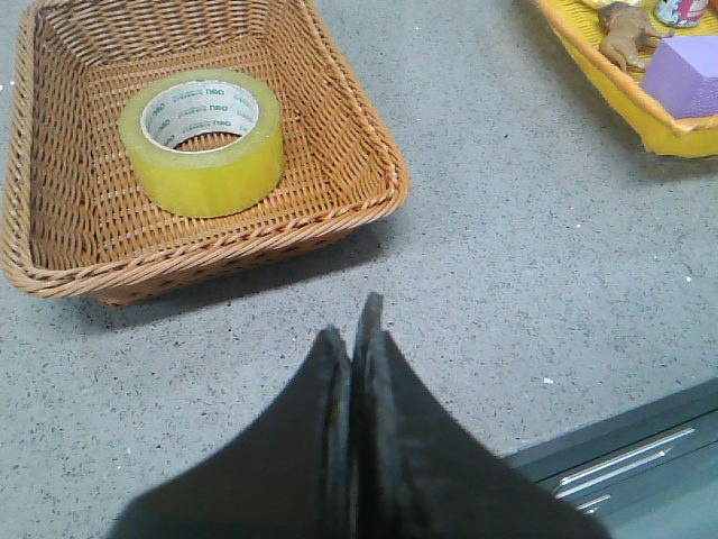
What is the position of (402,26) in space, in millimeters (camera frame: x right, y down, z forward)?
(46, -236, 599)

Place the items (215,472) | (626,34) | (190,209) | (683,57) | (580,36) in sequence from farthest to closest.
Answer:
(626,34) → (580,36) → (683,57) → (190,209) → (215,472)

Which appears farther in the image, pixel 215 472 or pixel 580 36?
pixel 580 36

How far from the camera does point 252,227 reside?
0.397 meters

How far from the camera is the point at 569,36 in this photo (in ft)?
1.556

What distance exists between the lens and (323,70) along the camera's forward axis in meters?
0.443

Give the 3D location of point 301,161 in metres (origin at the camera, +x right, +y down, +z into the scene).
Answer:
(-0.047, -0.067, 0.439)

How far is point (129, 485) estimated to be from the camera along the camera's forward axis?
0.296 metres

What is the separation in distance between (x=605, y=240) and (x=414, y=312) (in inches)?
6.19

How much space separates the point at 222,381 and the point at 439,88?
0.341 metres

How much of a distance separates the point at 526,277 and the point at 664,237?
11.5 cm

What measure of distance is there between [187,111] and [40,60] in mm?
134

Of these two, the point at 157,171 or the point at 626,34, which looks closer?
the point at 157,171

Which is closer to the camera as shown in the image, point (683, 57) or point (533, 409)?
point (533, 409)

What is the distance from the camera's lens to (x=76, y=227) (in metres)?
0.382

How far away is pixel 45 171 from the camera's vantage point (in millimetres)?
380

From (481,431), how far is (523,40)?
0.425m

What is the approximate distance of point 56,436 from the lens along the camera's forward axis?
312 mm

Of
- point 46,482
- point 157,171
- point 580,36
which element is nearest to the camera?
point 46,482

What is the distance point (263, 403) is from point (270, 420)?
0.257 metres

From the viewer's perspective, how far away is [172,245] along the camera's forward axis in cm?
38.4

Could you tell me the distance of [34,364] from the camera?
1.115 feet

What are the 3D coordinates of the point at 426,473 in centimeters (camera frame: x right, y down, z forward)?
(0.8, 2.7, 6.6)
